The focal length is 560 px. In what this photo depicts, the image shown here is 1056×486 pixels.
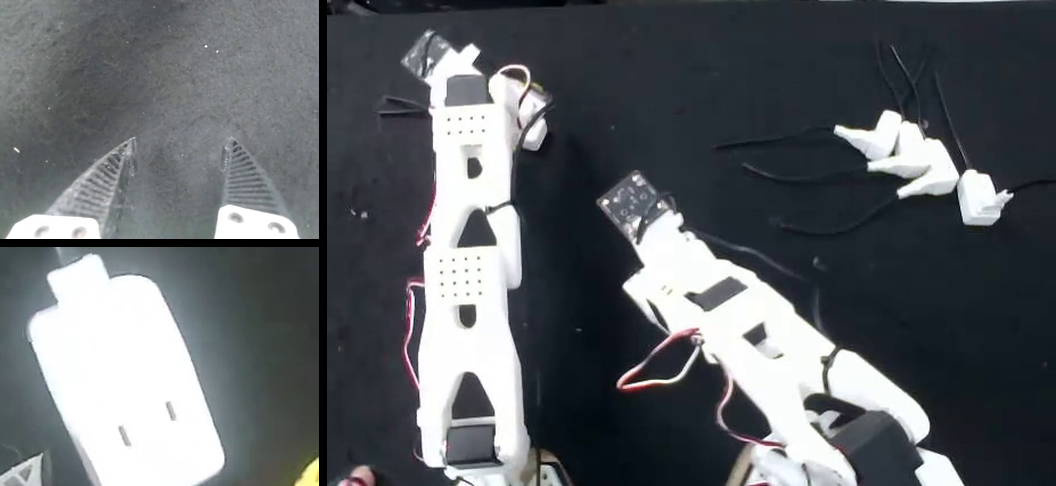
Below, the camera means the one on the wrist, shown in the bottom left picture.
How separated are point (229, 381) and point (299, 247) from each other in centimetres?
3.9

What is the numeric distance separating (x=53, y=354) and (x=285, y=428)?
0.07 meters

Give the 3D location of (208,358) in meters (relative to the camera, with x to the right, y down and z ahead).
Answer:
(0.013, -0.002, 0.146)

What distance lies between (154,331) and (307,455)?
0.06 m

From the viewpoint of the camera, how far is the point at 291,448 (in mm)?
159

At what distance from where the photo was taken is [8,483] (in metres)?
0.11

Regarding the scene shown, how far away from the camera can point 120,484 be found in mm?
125

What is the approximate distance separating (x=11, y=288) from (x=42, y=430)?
0.04 meters

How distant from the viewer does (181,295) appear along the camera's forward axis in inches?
5.55

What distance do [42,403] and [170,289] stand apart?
42mm

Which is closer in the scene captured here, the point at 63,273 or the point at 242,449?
the point at 63,273

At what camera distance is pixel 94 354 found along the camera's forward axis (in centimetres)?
12.1

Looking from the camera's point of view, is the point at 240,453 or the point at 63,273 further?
the point at 240,453

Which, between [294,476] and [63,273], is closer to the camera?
[63,273]

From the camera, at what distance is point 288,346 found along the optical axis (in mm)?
153

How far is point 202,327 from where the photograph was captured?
0.473ft

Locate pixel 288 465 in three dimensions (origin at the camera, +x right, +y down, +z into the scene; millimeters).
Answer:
(36, 28, 159)

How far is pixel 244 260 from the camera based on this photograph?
5.70 inches

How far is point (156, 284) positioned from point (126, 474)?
1.84 inches

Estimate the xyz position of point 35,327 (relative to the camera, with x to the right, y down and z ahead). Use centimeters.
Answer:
(-2.8, -0.9, 12.3)

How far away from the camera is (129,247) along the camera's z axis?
13.5 cm
